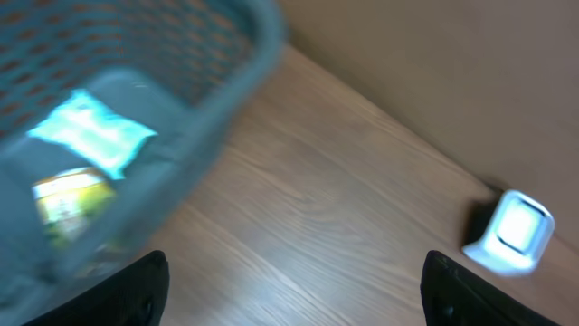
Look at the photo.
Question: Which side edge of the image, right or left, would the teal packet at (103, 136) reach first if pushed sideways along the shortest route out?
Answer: left

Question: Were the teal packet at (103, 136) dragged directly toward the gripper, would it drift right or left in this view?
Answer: right

